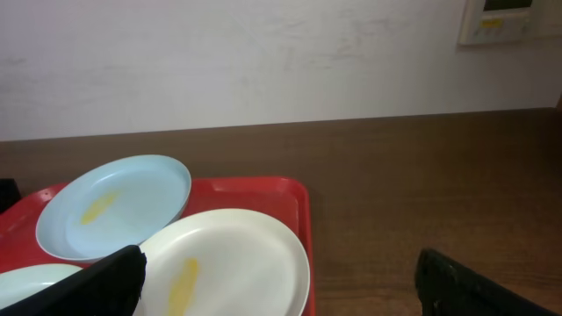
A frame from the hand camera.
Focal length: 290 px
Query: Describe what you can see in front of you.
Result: A dark brown wooden surface sits against a pale wall. On the left, pale plates with yellow marks rest on and around a red tray. Dark gripper fingers show at the lower edge, and part of a white device is on the wall at the upper right.
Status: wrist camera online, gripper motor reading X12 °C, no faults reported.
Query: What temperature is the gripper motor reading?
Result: The gripper motor is reading X12 °C.
Query: From where the camera sits, does the spot at pixel <466, 104> lie nearer than the spot at pixel <104, 287>? True or false?
Result: False.
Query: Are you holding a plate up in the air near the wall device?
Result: No, you aren't.
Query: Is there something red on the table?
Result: Yes, there is.
